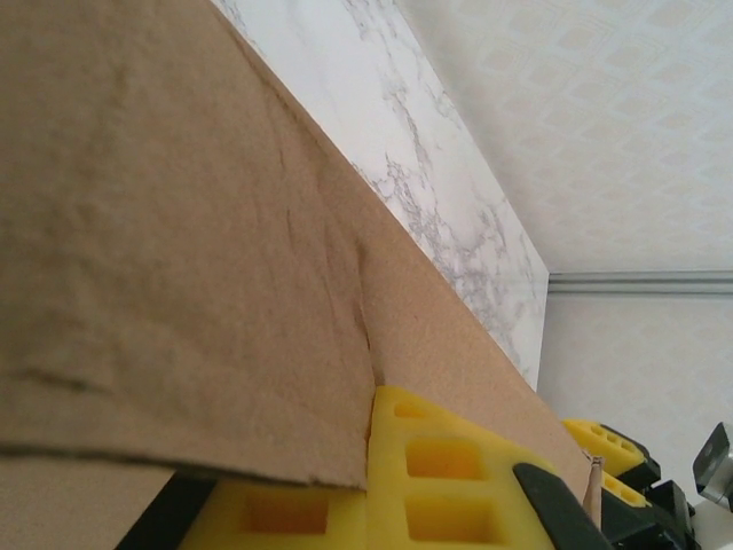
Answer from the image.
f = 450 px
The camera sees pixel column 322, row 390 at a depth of 0.078 m.
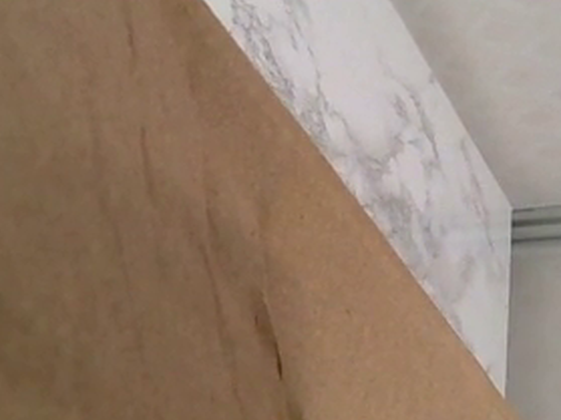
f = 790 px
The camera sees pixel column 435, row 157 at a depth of 0.614 m.
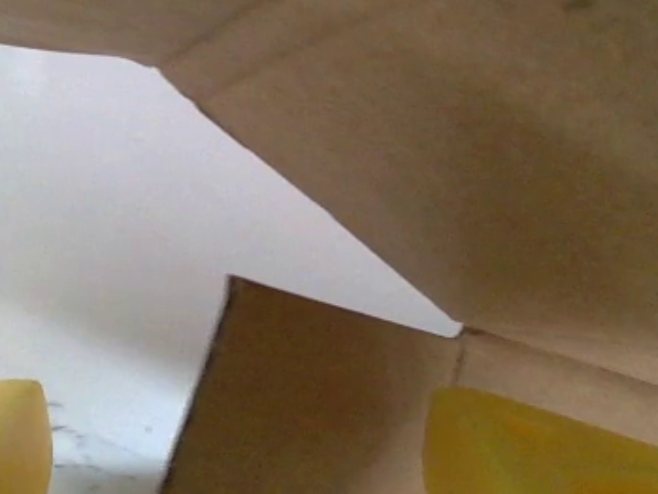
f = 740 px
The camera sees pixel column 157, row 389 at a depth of 0.122 m.
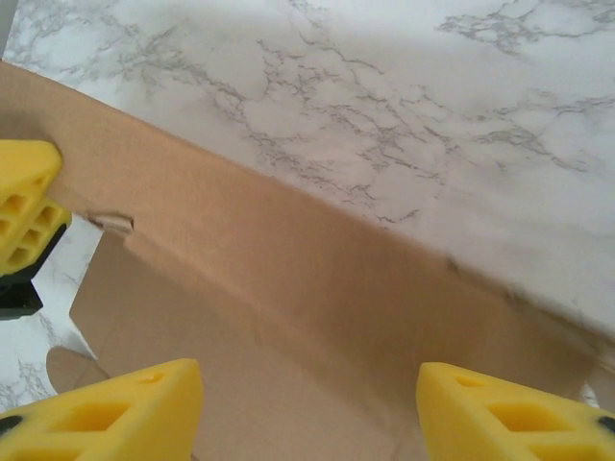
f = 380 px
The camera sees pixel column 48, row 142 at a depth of 0.184 m.
